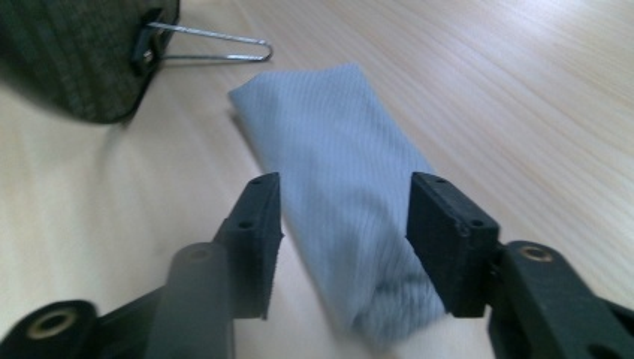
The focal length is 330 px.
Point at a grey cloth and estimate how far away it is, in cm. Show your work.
Location: (325, 135)
Endpoints: (290, 225), (426, 163)
Span in the image = √((426 - 290)² + (225 - 163)²) = 149 px
Physical span ≈ 7.4 cm
Depth = focal length × physical span / span in the image = 330 × 7.4 / 149 = 16.4 cm
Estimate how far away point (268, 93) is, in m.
0.178
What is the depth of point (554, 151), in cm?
16.8
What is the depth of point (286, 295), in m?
0.132
